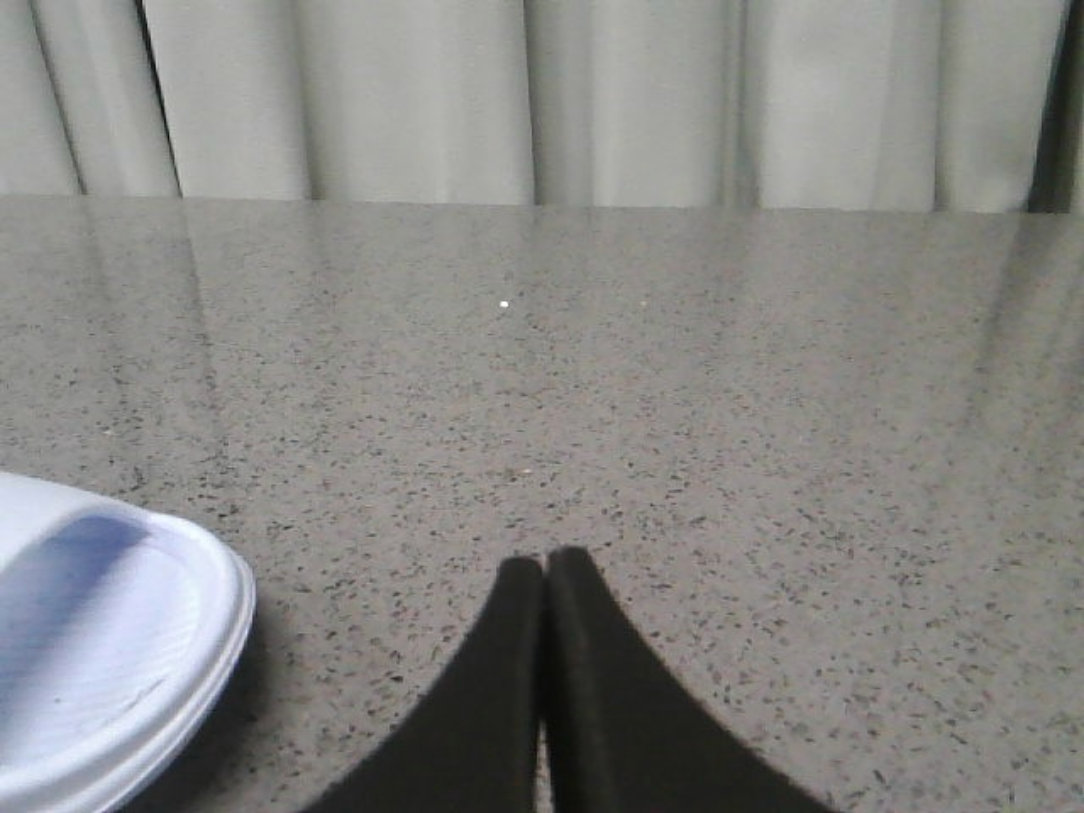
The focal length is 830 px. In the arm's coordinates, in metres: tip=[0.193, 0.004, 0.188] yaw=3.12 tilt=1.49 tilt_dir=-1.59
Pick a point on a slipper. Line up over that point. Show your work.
Slipper: at (126, 605)
Spot straight below the gripper: below the picture
Error right in the picture ≈ -0.106 m
Error up in the picture ≈ 0.075 m
Picture right, in the arm's axes = (cos(yaw), sin(yaw)) = (cos(3.12), sin(3.12)) = (-1.000, 0.022)
Picture up, in the arm's axes = (-sin(yaw), cos(yaw)) = (-0.022, -1.000)
Move = error right * picture right + error up * picture up = -0.106 * (-1.000, 0.022) + 0.075 * (-0.022, -1.000) = (0.104, -0.077) m
Target = tip + move = (0.193, 0.004) + (0.104, -0.077) = (0.297, -0.073) m
Distance to move = sqrt(0.104^2 + (-0.077)^2) = 0.129 m
Lined up before the move (within 0.02 m)? 0.129 >= 0.02, so no
